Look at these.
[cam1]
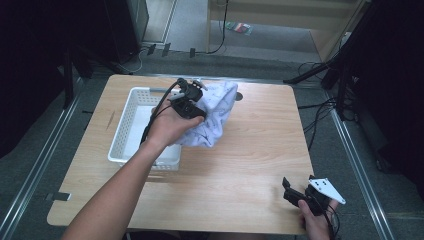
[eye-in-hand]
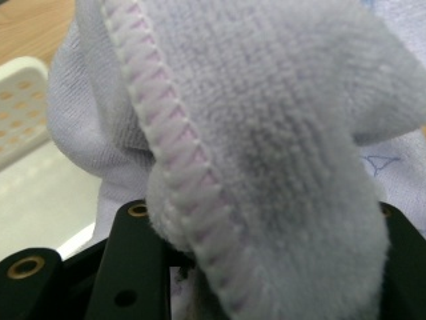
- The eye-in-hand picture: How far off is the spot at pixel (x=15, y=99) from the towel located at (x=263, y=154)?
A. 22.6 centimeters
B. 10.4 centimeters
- A
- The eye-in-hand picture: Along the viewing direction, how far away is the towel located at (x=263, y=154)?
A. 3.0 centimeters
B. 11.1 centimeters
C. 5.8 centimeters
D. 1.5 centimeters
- C
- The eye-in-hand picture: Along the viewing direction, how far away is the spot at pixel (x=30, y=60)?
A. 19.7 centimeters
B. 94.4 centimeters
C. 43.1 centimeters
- A
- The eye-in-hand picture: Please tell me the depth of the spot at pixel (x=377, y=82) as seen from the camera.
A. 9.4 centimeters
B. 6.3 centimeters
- B
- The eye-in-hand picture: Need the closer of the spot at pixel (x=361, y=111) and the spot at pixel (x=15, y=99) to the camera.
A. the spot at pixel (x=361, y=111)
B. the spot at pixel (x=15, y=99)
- A
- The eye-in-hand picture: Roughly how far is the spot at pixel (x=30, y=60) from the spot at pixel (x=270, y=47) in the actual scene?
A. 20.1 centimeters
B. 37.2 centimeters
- A
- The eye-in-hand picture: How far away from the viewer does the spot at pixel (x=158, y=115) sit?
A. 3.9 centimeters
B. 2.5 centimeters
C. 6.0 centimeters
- C
